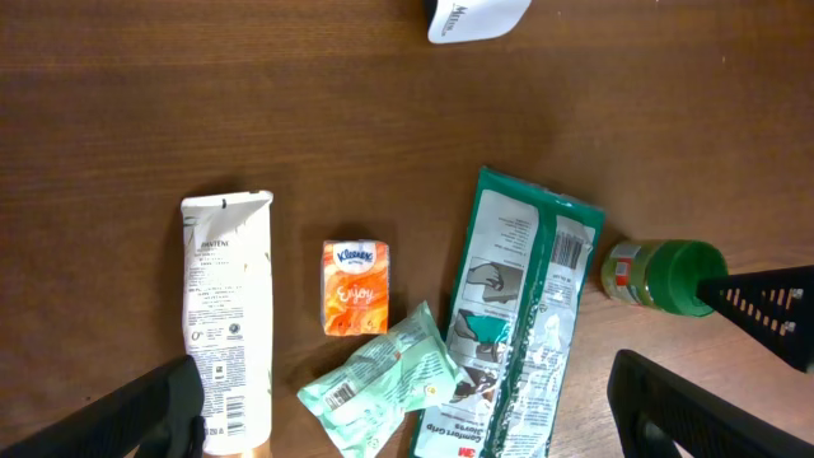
> Moving leftward in the image from the white tube at pixel x=227, y=233, is the gripper heading toward or away from the soft light green packet at pixel x=397, y=377?
away from
> Seen from the camera, does reaching the white tube at pixel x=227, y=233 from its right put the hand between the soft light green packet at pixel x=397, y=377 and the white tube at pixel x=227, y=233?
yes
